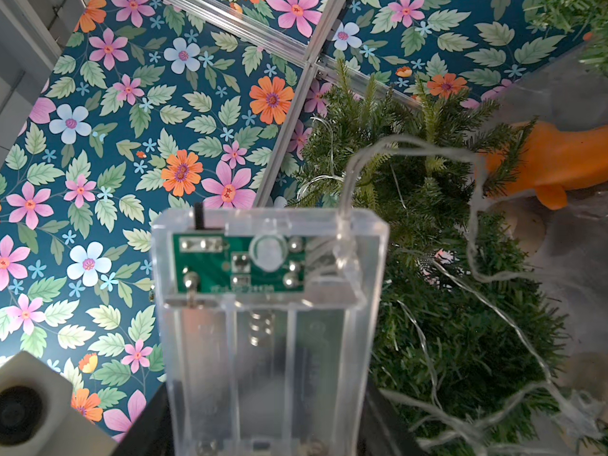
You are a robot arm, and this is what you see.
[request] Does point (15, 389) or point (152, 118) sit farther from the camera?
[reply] point (152, 118)
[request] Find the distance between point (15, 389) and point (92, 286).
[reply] 61.8 cm
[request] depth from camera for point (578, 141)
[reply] 45.7 cm
